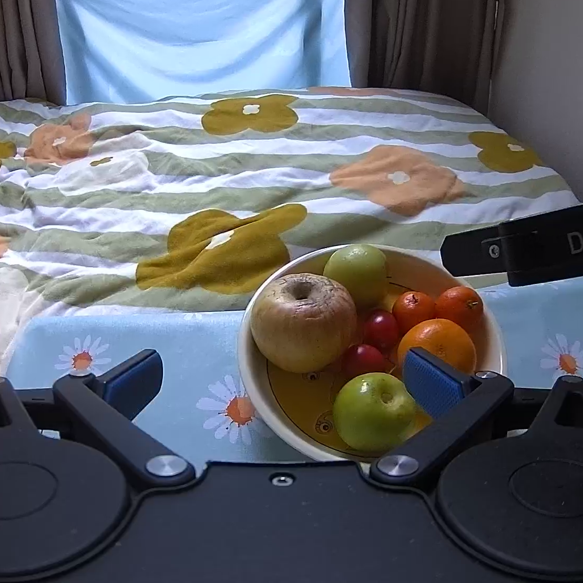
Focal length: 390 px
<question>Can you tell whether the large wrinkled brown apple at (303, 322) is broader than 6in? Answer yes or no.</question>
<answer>No</answer>
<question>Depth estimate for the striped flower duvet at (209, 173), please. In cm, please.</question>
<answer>85.9cm</answer>
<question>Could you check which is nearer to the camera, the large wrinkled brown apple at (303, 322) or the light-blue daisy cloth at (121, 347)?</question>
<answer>The large wrinkled brown apple</answer>
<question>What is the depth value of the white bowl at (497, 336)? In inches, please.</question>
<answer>10.6in</answer>
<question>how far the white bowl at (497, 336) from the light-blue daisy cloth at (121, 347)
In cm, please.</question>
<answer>31.0cm</answer>
